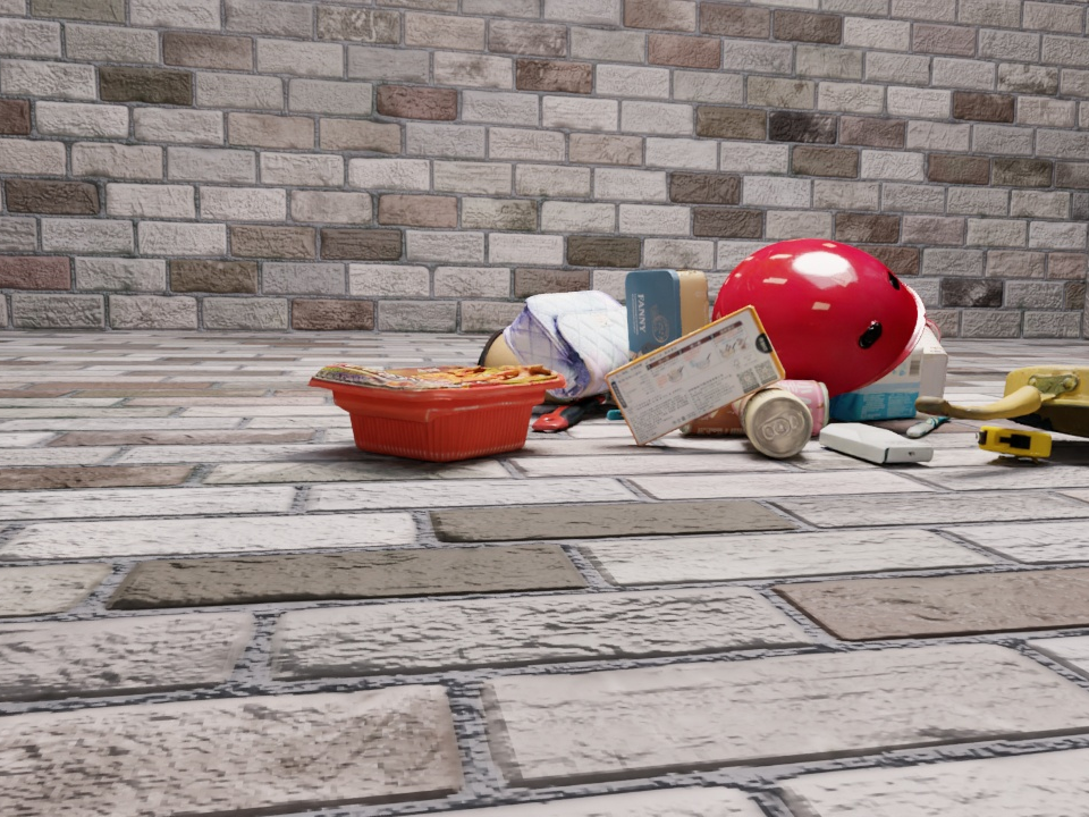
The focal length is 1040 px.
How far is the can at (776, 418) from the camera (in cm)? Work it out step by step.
Opposite edges: (776, 386), (776, 459)
Physical span across the line of sight ≈ 6.7 cm
Span in the image = 459 - 386 = 73 px
Depth = focal length * physical span / span in the image = 1040 * 6.7 / 73 = 95.5 cm
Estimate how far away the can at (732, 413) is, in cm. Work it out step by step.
Opposite edges: (680, 429), (821, 428)
Physical span across the line of sight ≈ 14.4 cm
Span in the image = sqrt((821 - 680)^2 + (429 - 428)^2) = 141 px
Depth = focal length * physical span / span in the image = 1040 * 14.4 / 141 = 106.2 cm
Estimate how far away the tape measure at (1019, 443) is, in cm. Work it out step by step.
Opposite edges: (978, 439), (1051, 448)
Physical span across the line of sight ≈ 6.6 cm
Span in the image = sqrt((1051 - 978)^2 + (448 - 439)^2) = 74 px
Depth = focal length * physical span / span in the image = 1040 * 6.6 / 74 = 92.8 cm
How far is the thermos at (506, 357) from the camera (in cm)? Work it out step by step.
Opposite edges: (494, 332), (565, 404)
Physical span across the line of sight ≈ 12.9 cm
Span in the image = sqrt((565 - 494)^2 + (404 - 332)^2) = 101 px
Depth = focal length * physical span / span in the image = 1040 * 12.9 / 101 = 132.8 cm
